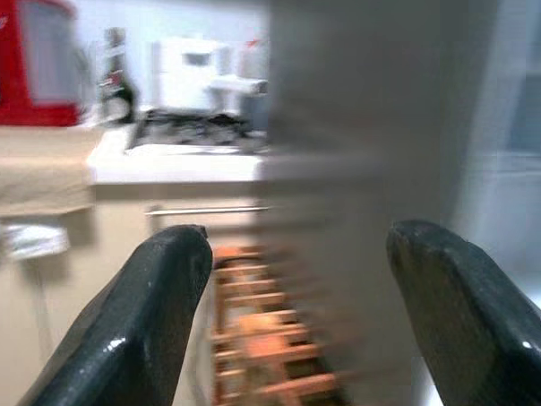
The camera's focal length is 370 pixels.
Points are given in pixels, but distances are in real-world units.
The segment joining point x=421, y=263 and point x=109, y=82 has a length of 968 millimeters.
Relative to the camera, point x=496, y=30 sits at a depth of 193 millimeters.
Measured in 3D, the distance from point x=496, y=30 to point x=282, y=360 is 375 millimeters.
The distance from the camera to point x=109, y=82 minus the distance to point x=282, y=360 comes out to 468 millimeters.
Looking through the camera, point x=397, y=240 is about 98 millimeters away.
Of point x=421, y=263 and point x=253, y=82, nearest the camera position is point x=421, y=263.
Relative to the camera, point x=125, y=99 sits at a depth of 925 millimeters.
